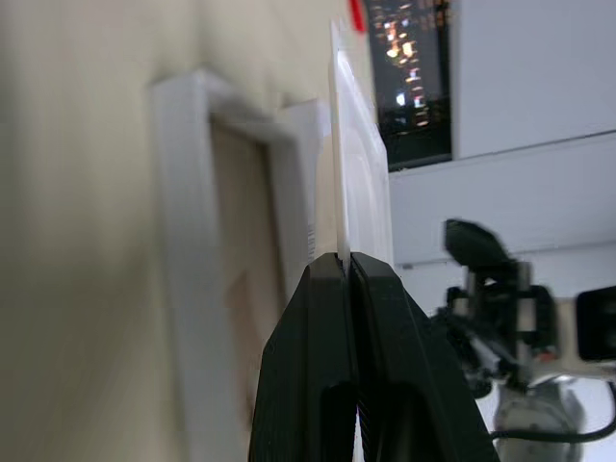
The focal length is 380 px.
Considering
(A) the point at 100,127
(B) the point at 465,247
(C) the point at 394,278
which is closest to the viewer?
(C) the point at 394,278

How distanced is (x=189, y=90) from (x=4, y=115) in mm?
59

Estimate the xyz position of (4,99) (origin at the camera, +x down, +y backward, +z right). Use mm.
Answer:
(-30, -82, -67)

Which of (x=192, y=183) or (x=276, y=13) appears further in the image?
(x=276, y=13)

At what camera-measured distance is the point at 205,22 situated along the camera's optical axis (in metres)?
0.17

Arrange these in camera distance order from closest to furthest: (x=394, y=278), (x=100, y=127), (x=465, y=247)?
(x=394, y=278)
(x=100, y=127)
(x=465, y=247)

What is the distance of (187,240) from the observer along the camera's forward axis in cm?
12.7

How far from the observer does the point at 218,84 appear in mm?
142

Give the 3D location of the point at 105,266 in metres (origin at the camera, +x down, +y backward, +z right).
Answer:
(0.009, -0.104, -0.056)

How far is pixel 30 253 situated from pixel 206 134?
0.217 feet

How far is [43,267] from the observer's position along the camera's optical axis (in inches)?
3.44

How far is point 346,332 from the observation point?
0.207 ft

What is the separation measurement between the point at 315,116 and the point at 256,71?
4.5 centimetres

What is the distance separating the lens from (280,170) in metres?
0.22

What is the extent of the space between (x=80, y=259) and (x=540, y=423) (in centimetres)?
34.2

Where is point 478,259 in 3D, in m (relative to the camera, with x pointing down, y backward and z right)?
(0.017, -0.241, 0.109)

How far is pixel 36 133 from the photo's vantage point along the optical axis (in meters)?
0.09

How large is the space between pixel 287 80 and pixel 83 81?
0.19 m

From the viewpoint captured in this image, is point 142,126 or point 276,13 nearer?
point 142,126

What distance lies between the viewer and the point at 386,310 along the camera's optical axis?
0.07 m

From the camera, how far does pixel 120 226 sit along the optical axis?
0.11 m

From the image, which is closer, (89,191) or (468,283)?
(89,191)

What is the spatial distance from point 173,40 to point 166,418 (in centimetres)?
13.9
